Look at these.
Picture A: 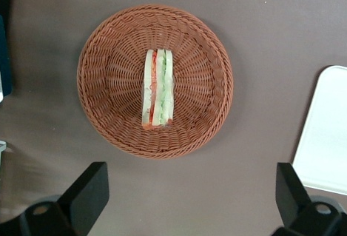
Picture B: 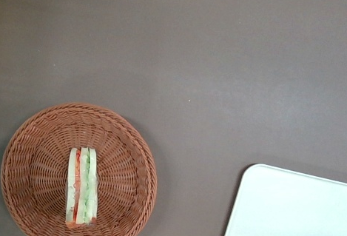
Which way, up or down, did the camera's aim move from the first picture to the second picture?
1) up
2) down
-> 1
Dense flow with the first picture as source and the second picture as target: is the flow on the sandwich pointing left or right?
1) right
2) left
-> 2
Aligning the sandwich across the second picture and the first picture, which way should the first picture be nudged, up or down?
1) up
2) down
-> 2
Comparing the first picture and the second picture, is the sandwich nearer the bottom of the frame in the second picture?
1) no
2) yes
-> 2
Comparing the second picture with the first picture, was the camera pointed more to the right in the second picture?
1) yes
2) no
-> 1
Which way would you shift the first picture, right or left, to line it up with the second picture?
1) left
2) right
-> 1
